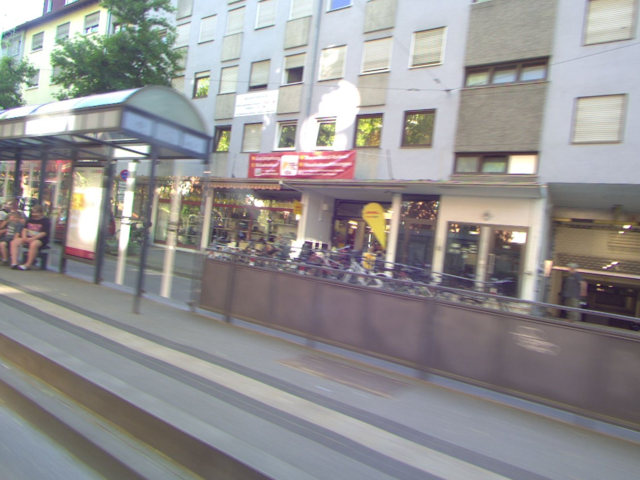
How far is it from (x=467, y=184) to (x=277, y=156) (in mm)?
7468

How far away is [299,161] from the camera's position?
14.9m

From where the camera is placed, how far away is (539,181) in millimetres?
11572

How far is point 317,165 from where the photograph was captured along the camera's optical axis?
14.4 meters

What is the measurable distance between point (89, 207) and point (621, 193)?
13888mm

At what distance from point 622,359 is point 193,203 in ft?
64.2

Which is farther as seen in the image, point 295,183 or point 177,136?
point 295,183

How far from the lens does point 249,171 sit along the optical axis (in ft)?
53.8

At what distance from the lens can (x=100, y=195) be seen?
752 centimetres

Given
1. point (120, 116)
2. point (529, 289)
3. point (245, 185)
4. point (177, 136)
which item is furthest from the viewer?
point (245, 185)

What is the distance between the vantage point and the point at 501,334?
3602 millimetres

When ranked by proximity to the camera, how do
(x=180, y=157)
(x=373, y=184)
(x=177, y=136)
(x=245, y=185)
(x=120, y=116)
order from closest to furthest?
(x=120, y=116) < (x=177, y=136) < (x=180, y=157) < (x=373, y=184) < (x=245, y=185)

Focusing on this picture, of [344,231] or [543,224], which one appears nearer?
[543,224]

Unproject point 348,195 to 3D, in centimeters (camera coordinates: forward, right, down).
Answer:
(1607, 119, -173)

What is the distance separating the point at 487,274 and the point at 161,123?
1038 centimetres

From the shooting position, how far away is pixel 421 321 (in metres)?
4.04

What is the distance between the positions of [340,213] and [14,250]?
12583 millimetres

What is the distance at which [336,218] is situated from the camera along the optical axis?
1687 cm

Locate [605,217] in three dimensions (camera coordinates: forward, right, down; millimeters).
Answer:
(14205, 10585, -820)

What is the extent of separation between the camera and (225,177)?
1902 centimetres

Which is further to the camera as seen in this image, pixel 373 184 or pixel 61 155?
pixel 373 184

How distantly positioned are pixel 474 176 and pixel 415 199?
9.55 ft

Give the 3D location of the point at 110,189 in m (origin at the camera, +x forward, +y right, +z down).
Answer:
(7.48, -3.85, -0.90)
